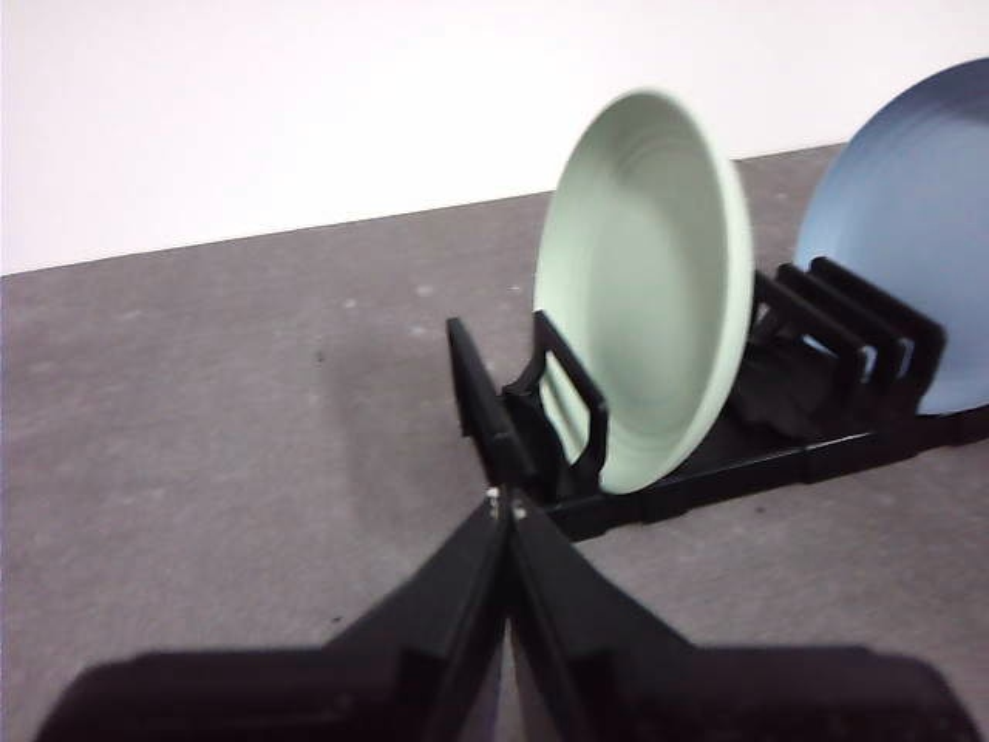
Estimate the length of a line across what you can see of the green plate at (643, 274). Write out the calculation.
Physical span ≈ 18.6 cm
Edges: (643, 91), (643, 486)
Apparent span = 486 - 91 = 395 px
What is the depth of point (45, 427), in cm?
47.8
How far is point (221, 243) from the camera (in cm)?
74.3
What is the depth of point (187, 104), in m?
0.679
